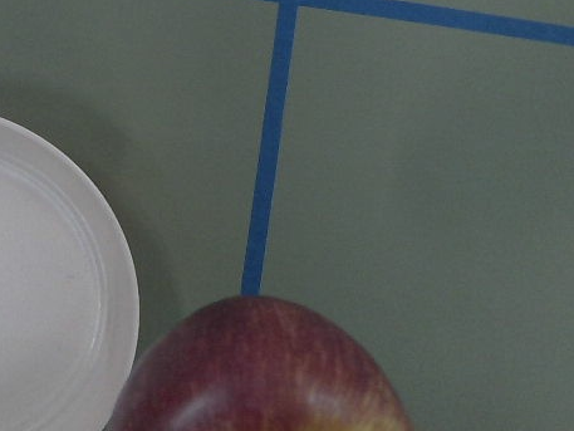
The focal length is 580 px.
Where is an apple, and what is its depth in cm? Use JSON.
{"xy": [256, 375], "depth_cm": 15.0}
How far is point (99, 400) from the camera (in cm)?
30.5
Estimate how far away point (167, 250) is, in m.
0.32
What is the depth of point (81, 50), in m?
0.31
